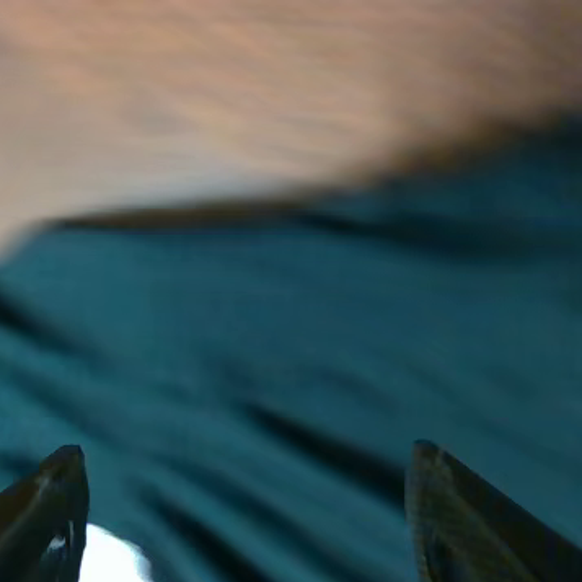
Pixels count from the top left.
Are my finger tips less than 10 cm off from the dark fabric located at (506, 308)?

no

